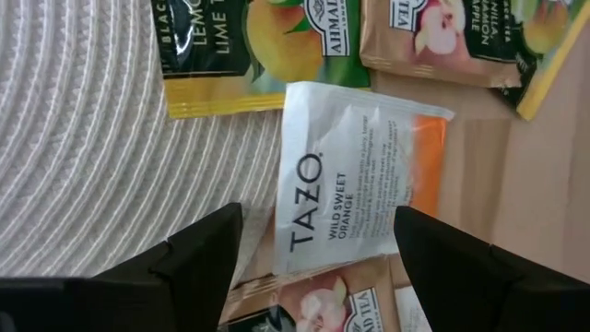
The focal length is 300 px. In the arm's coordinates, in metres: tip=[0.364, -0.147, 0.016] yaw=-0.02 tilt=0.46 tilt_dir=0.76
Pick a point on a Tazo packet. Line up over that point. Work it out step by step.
Tazo packet: at (355, 184)
Going straight down, the gripper lands at: (324, 220)
Gap right in the picture ≈ 0.011 m
Gap up in the picture ≈ 0.013 m
Picture right, in the arm's axes = (cos(yaw), sin(yaw)) = (cos(-0.02), sin(-0.02)) = (1.000, -0.020)
Picture up, in the arm's axes = (-sin(yaw), cos(yaw)) = (0.020, 1.000)
Move = gap right × picture right + gap up × picture up = 0.011 × (1.000, -0.020) + 0.013 × (0.020, 1.000) = (0.011, 0.013) m
New position = tip + move = (0.364, -0.147) + (0.011, 0.013) = (0.375, -0.134) m
Length of the move = √(0.011² + 0.013²) = 0.017 m
Lined up to begin with (within 0.02 m)? 0.017 < 0.02, so yes
